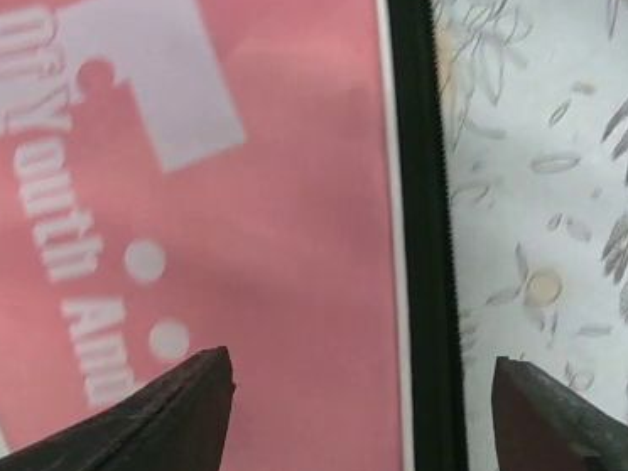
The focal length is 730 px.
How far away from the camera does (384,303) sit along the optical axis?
7.79 inches

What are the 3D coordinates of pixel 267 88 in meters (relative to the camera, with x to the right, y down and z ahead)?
(-0.012, -0.040, 0.203)

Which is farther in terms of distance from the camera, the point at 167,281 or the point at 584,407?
the point at 167,281

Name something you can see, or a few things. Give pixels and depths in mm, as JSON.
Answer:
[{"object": "pink cover", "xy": [206, 211], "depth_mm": 203}]

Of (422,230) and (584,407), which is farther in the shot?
(422,230)

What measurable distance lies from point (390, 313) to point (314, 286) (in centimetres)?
2.2

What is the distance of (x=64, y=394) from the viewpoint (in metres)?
0.215

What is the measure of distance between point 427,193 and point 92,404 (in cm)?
11.5

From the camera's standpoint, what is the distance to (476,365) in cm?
20.4

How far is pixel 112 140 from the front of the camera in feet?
0.679

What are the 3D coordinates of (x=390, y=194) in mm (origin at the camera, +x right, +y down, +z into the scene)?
(21, -11, 197)

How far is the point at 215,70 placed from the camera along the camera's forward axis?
8.07 inches

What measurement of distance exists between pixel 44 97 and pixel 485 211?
12.8cm

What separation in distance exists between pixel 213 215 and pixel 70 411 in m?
0.073

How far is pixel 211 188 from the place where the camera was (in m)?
0.203

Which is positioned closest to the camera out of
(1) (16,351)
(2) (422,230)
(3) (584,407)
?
(3) (584,407)

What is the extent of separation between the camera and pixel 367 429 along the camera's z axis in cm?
19.9

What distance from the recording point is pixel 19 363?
8.56 inches
